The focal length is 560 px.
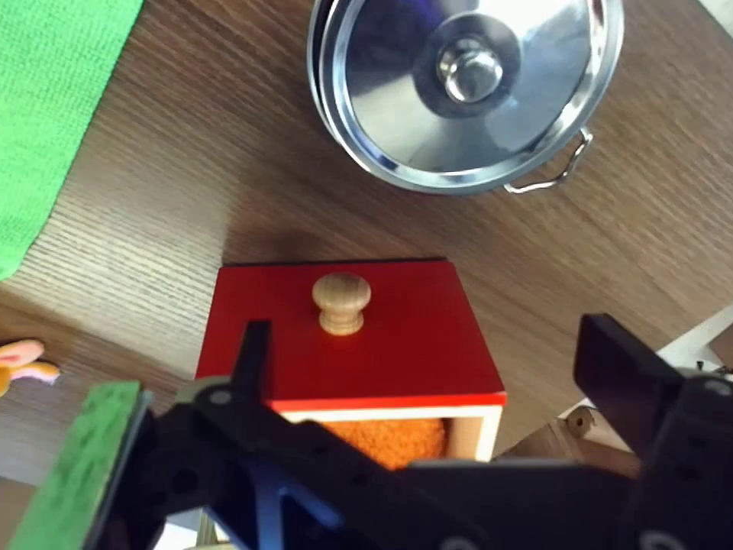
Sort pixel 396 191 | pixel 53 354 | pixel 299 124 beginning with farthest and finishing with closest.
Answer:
1. pixel 53 354
2. pixel 396 191
3. pixel 299 124

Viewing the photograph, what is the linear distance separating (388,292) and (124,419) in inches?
6.44

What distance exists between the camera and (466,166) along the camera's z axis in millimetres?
210

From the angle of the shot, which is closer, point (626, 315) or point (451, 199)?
point (451, 199)

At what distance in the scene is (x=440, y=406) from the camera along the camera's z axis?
195 millimetres

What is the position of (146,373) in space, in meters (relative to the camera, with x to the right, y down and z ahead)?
(-0.128, 0.057, 0.319)

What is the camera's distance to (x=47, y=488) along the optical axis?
8.5cm

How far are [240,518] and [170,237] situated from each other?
183mm

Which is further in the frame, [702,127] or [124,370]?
[124,370]

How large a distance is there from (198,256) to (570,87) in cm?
17.9

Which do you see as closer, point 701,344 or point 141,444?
point 141,444

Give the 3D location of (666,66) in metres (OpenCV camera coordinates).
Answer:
(0.118, -0.082, 0.229)

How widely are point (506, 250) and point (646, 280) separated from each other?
0.080 m

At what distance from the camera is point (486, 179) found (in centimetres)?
21.3

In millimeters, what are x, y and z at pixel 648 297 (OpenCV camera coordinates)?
(150, 12, 308)

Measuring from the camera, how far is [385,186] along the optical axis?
0.255 m

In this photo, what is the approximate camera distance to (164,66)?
0.702ft

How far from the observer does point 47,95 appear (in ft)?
0.714

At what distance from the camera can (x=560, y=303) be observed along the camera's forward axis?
308 millimetres

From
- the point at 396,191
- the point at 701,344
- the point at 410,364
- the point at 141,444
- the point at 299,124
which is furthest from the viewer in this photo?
the point at 701,344

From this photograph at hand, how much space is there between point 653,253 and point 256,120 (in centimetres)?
20.5

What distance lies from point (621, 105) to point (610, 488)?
0.624ft

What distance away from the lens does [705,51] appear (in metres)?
0.226
